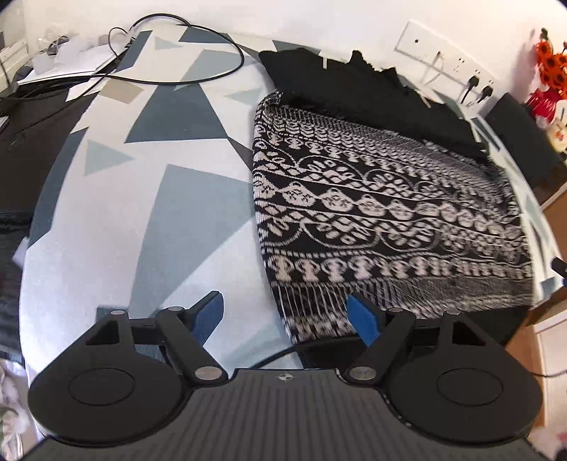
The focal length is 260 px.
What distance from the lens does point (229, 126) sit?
26.5cm

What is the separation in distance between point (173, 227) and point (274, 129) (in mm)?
153

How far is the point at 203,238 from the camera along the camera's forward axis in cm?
19.6

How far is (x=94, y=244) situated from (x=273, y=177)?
0.537 feet

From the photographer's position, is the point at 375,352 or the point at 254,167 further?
the point at 254,167

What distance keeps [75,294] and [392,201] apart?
11.94 inches

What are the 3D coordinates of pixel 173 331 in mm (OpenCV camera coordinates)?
(-38, 33, 80)

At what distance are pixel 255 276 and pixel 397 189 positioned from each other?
0.188 metres

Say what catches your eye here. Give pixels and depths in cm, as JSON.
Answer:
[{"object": "black-and-white patterned knit garment", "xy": [386, 212], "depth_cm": 25.2}, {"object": "table", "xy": [117, 220], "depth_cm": 18.2}, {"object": "black garment", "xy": [358, 88], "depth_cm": 35.9}]

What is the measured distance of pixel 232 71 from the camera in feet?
1.066

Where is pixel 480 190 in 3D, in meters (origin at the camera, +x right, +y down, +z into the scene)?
(0.321, -0.071, 0.341)

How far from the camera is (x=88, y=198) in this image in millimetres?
183

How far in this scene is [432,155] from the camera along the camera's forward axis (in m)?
0.342

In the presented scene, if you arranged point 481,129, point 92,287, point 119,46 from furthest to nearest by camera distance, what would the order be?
point 481,129, point 119,46, point 92,287

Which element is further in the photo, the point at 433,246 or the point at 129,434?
the point at 433,246

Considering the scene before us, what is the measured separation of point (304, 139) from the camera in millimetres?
274

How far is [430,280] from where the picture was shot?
22.2 cm

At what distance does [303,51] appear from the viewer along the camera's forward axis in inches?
14.50
